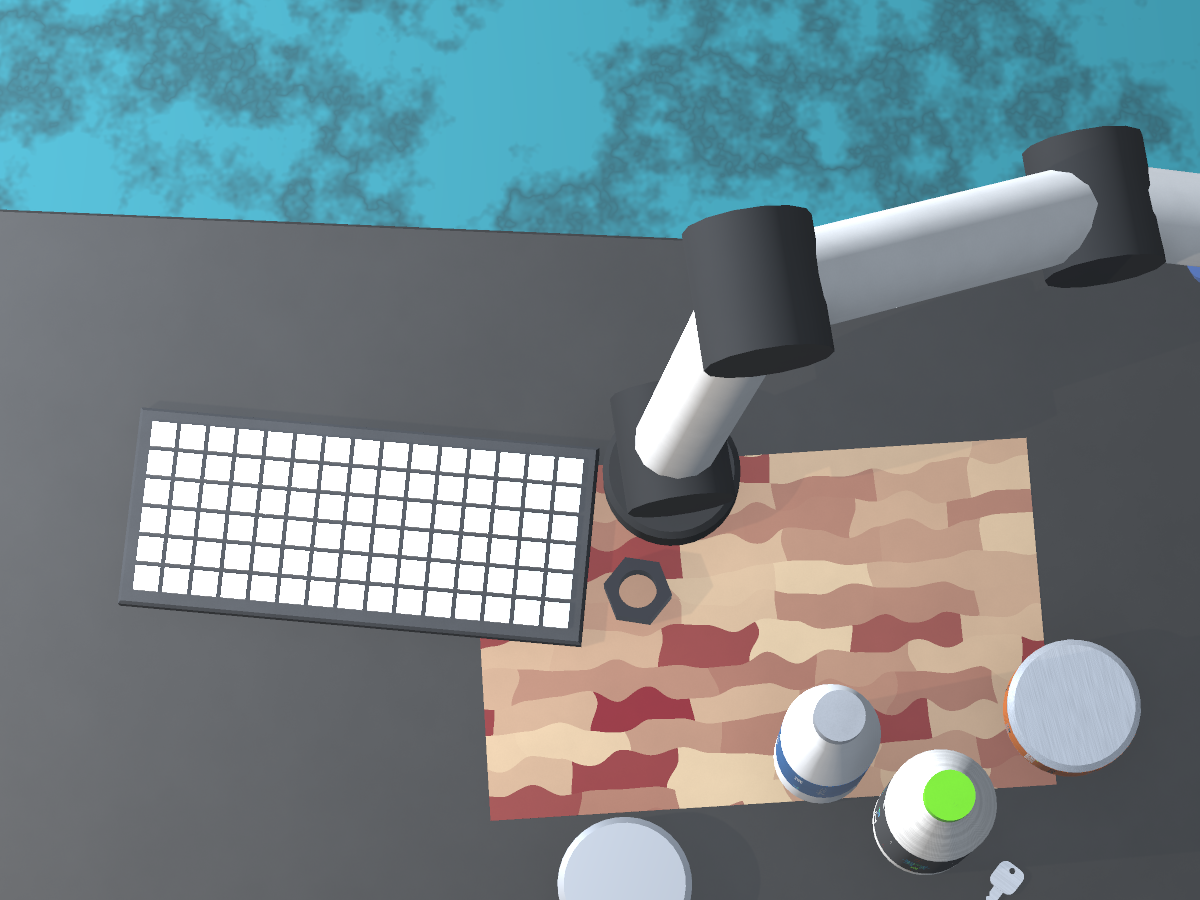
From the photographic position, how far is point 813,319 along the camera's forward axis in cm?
181.9

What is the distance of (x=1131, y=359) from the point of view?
2351 mm

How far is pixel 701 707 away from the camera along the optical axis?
90.97 inches

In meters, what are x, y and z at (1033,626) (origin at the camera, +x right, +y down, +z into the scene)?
(0.281, 0.114, 2.318)

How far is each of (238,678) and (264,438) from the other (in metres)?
0.16

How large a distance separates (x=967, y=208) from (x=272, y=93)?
4.785ft

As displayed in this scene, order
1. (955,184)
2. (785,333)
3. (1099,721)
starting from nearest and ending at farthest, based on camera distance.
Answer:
(785,333)
(1099,721)
(955,184)

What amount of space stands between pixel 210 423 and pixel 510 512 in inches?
8.07

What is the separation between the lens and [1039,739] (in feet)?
7.45

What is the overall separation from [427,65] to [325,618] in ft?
3.49

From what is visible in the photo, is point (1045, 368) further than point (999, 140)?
No

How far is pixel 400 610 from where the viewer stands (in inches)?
90.85

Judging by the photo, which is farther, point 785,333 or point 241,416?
point 241,416

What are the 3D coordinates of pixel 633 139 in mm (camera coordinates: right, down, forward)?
(30, -282, 3254)

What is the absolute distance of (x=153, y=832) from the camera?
7.546 feet

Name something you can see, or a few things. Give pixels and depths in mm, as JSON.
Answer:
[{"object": "keyboard", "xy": [360, 527], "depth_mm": 2318}]

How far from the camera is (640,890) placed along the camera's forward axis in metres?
2.25

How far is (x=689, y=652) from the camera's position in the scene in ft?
7.60
